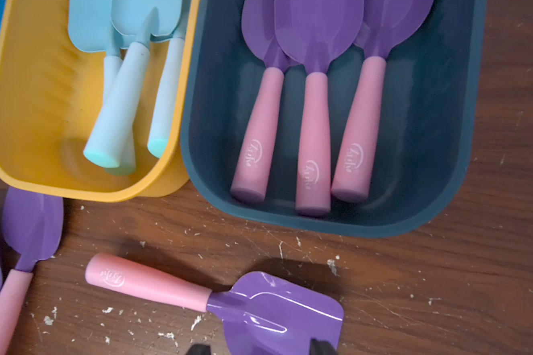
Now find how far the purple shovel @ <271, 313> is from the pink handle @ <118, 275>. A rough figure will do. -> Roughly 13 cm in a straight line.
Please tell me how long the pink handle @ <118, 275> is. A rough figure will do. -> I'd say 10 cm.
